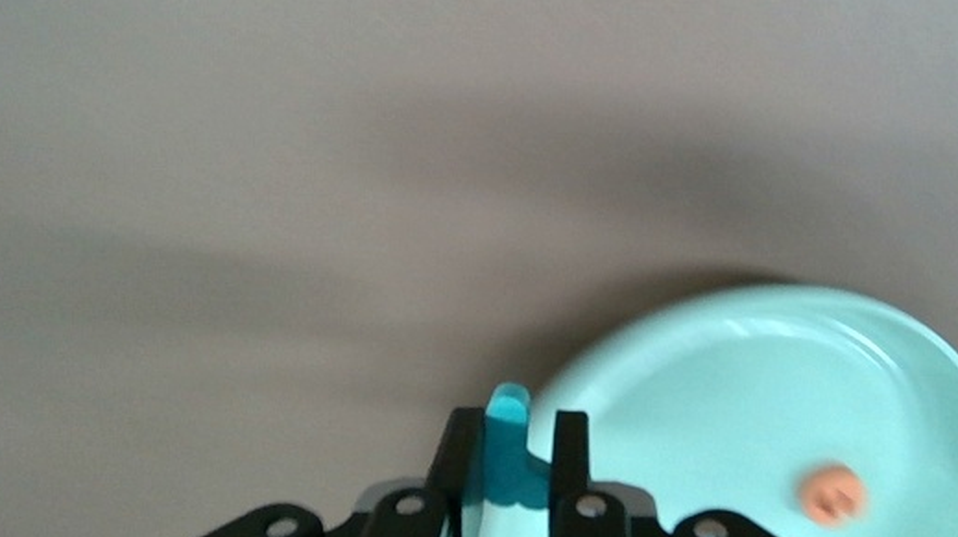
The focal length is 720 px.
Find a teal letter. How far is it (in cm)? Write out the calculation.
Location: (510, 417)
Opposite edges: (515, 384), (515, 504)
Size in pixels = 504 − 384 = 120 px
Real size ≈ 2.6 cm
Depth = focal length × real size ÷ size in pixels = 720 × 2.6 ÷ 120 = 15.6 cm
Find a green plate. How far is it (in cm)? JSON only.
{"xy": [752, 386], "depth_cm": 26.8}
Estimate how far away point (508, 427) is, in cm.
15.4
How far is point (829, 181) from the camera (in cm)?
25.2
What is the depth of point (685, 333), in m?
0.256
